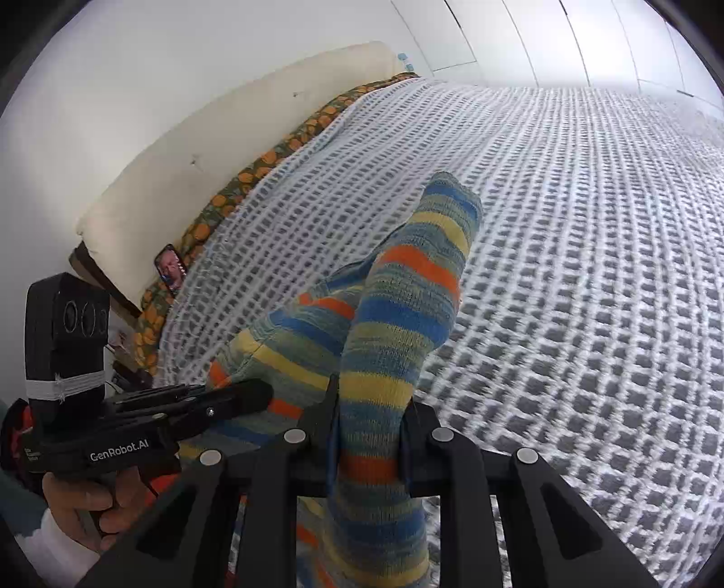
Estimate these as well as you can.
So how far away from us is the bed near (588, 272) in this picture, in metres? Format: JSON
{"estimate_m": 0.269}

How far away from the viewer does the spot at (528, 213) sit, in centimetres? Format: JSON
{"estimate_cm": 38.5}

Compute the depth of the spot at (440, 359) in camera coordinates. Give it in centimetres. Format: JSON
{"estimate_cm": 30.3}

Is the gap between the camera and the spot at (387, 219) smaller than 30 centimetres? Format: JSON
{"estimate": false}

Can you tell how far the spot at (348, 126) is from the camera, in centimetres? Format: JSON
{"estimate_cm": 82.5}

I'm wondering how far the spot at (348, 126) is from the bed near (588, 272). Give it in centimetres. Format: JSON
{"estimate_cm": 88.8}

